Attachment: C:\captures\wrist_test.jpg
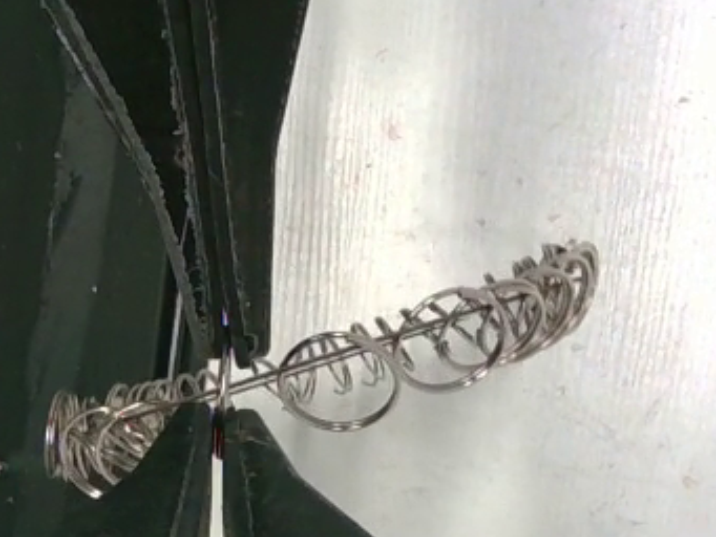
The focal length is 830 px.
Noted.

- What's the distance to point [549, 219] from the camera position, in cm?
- 33.5cm.
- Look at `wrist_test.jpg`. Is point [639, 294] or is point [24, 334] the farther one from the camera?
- Point [24, 334].
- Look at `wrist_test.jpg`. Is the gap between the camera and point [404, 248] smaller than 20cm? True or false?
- False.
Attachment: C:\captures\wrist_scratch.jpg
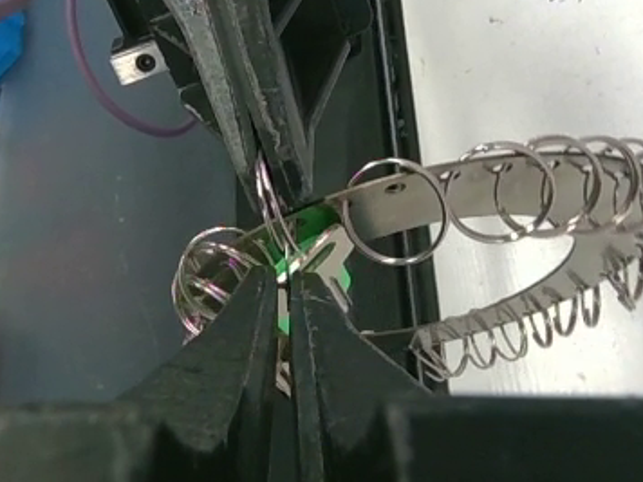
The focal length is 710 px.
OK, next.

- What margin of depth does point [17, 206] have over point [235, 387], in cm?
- 66.4cm.
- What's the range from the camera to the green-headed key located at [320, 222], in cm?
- 17.1cm.
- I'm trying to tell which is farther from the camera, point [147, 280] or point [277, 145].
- Point [147, 280].
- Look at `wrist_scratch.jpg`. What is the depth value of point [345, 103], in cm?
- 52.9cm.
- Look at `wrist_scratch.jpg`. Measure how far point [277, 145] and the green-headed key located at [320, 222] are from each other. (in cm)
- 2.9cm.
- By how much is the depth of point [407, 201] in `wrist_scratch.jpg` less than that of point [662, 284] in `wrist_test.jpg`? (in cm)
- 15.2cm.
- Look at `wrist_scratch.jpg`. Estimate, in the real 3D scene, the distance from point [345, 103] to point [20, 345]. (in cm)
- 39.1cm.
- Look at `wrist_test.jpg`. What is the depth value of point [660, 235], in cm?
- 32.6cm.
